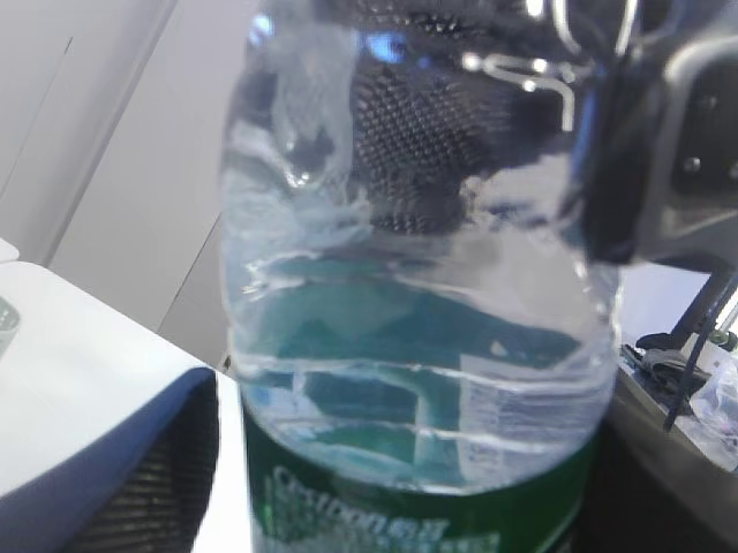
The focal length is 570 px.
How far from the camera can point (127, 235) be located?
139.1 cm

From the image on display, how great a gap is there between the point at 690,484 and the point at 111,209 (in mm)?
1467

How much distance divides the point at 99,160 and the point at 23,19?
420 mm

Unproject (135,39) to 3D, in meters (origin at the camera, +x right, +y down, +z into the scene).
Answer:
(-0.502, -0.470, 1.229)

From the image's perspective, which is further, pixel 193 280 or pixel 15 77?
pixel 193 280

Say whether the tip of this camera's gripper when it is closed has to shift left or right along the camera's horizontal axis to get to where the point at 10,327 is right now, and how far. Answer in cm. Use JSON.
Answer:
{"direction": "left", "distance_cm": 29.6}

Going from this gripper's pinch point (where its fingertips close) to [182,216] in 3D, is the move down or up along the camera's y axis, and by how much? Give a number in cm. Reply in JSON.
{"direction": "up", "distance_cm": 13.3}

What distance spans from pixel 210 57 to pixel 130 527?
130.6 centimetres

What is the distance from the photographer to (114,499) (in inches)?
2.89

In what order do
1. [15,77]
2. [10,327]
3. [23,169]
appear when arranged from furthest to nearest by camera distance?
[23,169]
[15,77]
[10,327]

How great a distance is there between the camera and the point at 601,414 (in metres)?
0.096

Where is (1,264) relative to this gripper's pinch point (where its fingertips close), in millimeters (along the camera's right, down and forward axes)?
(-434, -25, 553)

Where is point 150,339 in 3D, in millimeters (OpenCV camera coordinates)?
(-270, 100, 705)

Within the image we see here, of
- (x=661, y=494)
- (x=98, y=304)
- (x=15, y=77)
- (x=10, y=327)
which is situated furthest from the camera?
(x=15, y=77)

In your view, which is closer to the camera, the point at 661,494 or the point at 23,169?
the point at 661,494

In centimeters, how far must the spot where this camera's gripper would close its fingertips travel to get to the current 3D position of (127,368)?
57.7

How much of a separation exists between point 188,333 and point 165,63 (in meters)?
0.639

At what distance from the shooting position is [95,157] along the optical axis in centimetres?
136.0

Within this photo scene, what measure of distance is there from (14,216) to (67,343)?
82.8 centimetres

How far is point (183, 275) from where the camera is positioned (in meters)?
1.385

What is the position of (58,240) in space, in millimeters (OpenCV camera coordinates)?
(-769, -45, 1414)

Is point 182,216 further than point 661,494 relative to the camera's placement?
Yes

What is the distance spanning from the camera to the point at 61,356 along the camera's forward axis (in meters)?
0.583

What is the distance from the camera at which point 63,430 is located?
494 millimetres

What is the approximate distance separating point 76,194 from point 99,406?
0.999 m

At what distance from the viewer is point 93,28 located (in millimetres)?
1134

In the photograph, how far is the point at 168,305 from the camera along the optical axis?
140.7 cm
